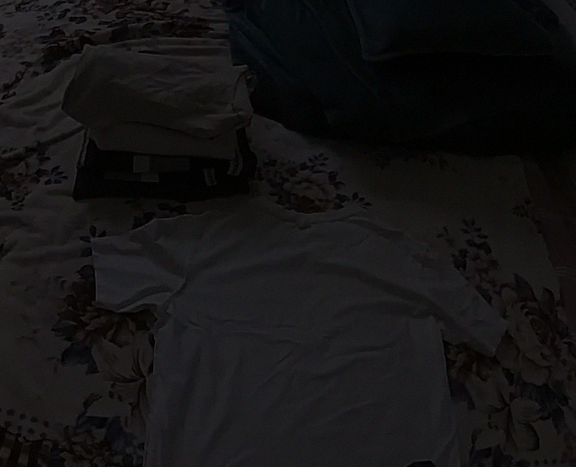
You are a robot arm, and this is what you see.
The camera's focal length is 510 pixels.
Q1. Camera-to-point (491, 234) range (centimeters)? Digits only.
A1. 87.8

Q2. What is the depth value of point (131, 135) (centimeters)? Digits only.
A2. 75.0

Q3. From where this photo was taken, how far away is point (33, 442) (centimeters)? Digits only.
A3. 52.8

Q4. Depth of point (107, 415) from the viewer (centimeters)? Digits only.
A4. 57.2

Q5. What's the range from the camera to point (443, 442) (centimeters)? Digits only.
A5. 61.9

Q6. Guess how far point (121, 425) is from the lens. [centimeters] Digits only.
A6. 56.6

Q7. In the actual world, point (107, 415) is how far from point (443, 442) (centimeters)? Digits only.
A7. 44.1

